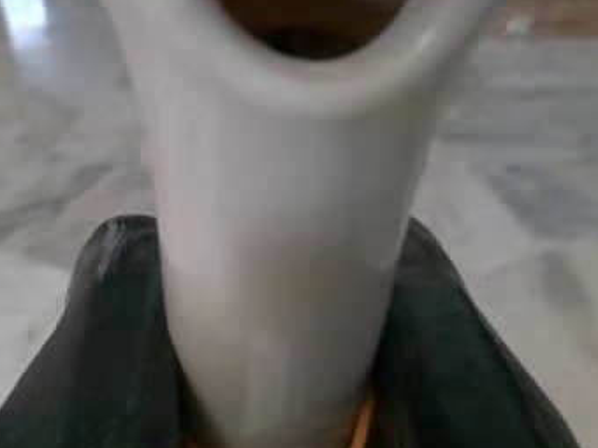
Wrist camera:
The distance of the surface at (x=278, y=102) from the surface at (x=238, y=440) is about 0.033 m.
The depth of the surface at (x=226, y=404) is 0.067 m.
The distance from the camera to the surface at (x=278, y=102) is 0.070 m.
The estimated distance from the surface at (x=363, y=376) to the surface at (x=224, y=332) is 0.016 m.
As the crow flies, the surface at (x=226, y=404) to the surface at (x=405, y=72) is 0.037 m.
